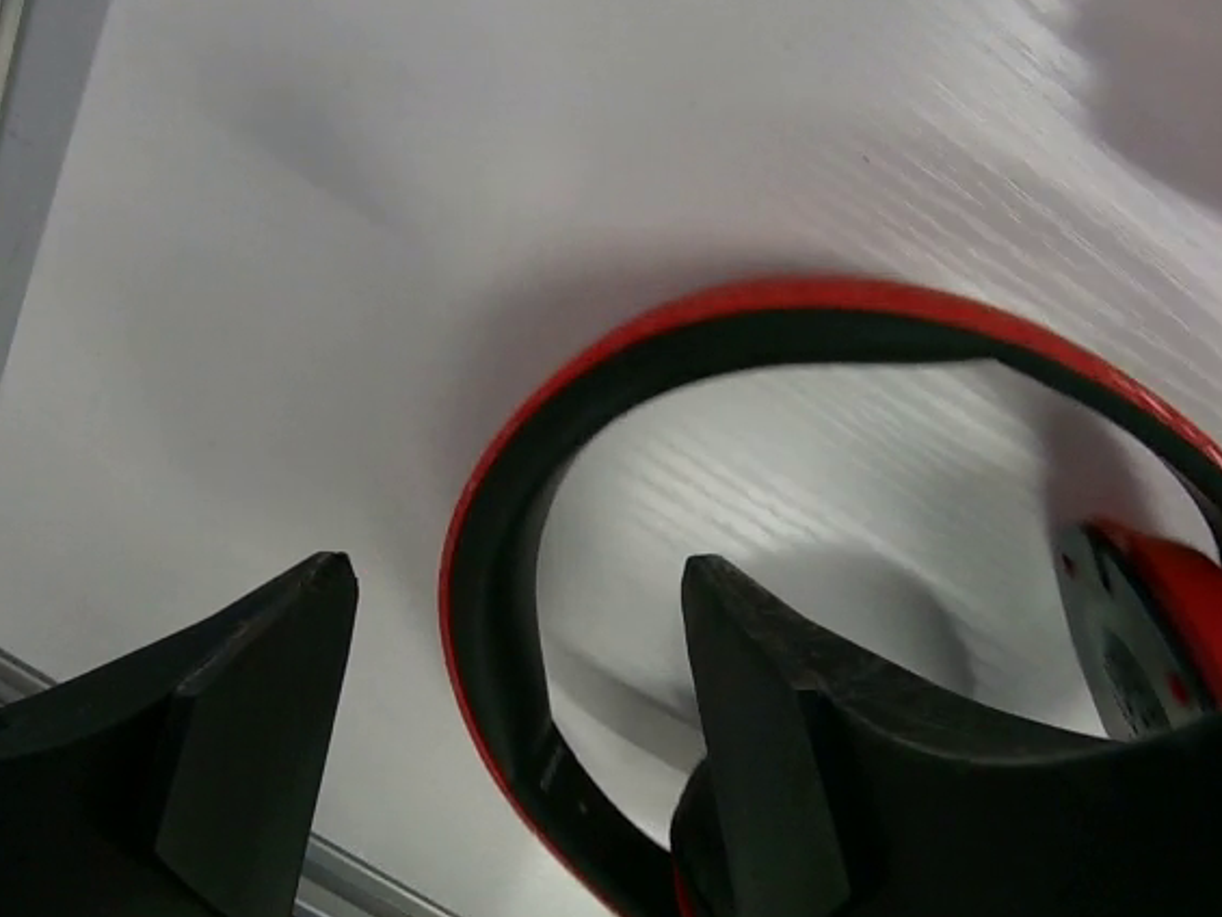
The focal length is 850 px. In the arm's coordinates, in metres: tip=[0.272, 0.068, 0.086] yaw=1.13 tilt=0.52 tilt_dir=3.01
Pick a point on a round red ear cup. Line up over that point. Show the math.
Round red ear cup: pixel (1192, 589)
Where the gripper would land: (550, 483)
Offset right in the image ~ 0.119 m
Offset up in the image ~ -0.005 m
Image right, in the arm's axes = (cos(yaw), sin(yaw)) = (cos(1.13), sin(1.13)) = (0.427, 0.904)
Image up, in the arm's axes = (-sin(yaw), cos(yaw)) = (-0.904, 0.427)
Move = offset right * image right + offset up * image up = 0.119 * (0.427, 0.904) + (-0.005) * (-0.904, 0.427) = (0.055, 0.105) m
Goal = tip + move = (0.272, 0.068) + (0.055, 0.105) = (0.327, 0.173) m
Distance to move = sqrt(0.055**2 + 0.105**2) = 0.119 m
Lined up before moving (within 0.02 m)? 0.119 >= 0.02, so no
